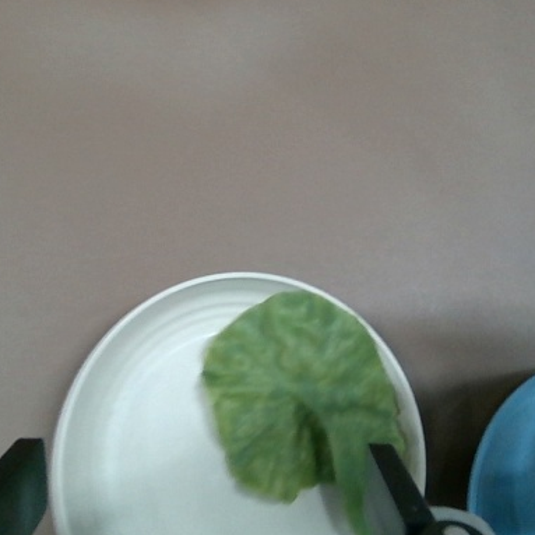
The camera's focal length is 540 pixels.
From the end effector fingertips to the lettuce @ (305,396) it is 151mm.
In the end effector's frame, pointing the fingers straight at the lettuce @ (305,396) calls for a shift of 47mm to the right and 25mm down.
